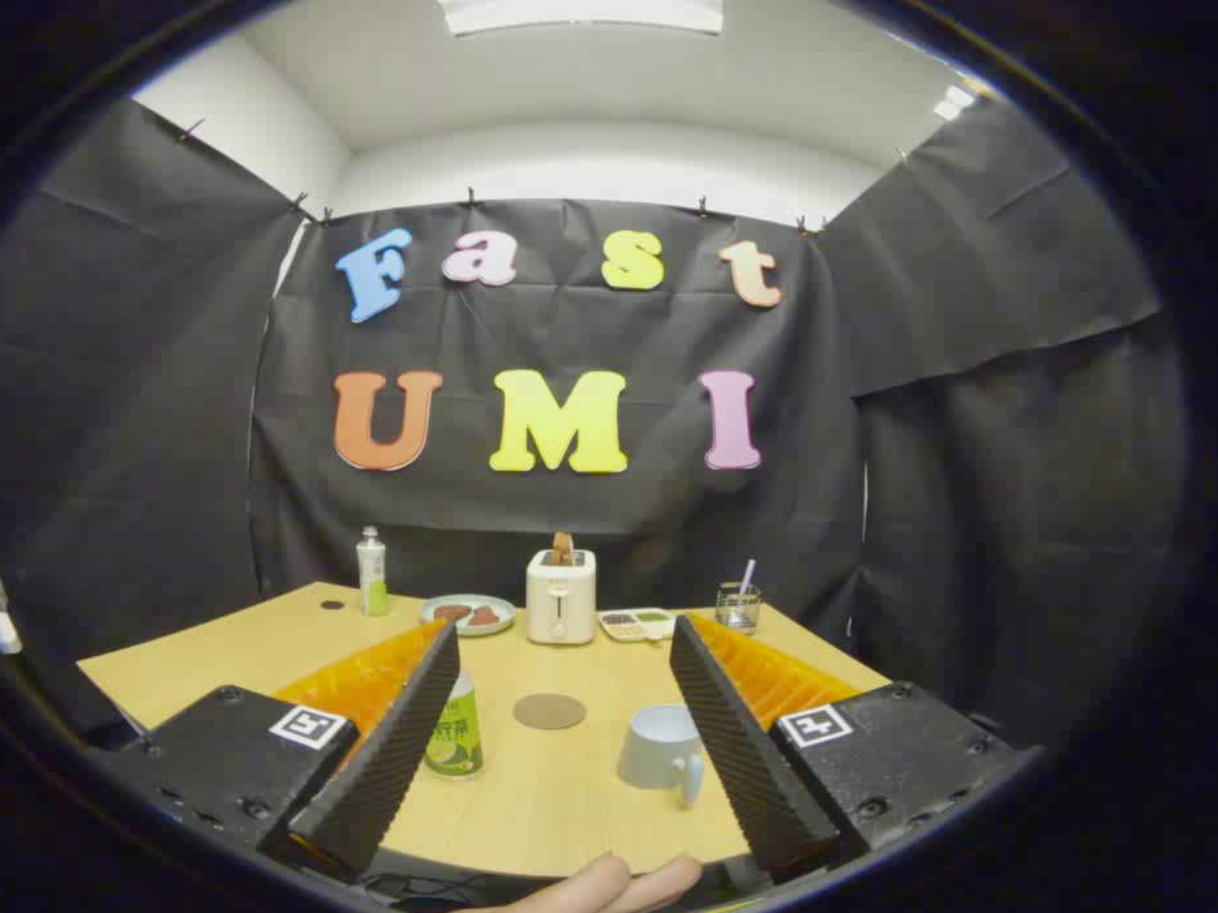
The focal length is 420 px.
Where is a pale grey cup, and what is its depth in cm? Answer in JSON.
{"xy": [665, 749], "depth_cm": 27.2}
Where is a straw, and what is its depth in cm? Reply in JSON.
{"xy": [747, 574], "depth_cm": 77.0}
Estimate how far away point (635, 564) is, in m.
1.005
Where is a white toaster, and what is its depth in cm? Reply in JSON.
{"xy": [561, 596], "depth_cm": 69.6}
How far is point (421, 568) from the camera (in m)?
0.988
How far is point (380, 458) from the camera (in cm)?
103.2
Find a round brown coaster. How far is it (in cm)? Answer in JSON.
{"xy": [549, 711], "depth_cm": 44.7}
